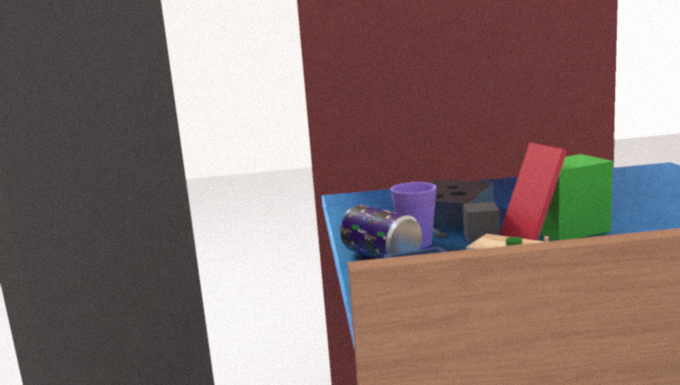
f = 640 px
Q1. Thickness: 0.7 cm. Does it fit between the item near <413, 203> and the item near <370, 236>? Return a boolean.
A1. true

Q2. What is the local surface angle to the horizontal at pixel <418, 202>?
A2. 83 degrees

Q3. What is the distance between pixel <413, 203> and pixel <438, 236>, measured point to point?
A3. 10.0 cm

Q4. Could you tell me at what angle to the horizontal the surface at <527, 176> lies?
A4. 68 degrees

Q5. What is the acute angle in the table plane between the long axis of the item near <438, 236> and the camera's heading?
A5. 17 degrees

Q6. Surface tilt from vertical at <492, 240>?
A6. 90 degrees

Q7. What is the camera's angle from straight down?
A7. 76 degrees

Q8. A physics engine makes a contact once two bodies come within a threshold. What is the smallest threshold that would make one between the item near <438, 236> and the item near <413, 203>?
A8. 1.6 cm

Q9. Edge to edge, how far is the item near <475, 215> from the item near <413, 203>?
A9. 5.0 cm

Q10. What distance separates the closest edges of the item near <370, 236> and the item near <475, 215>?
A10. 9.5 cm

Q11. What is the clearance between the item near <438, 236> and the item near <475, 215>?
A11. 2.8 cm

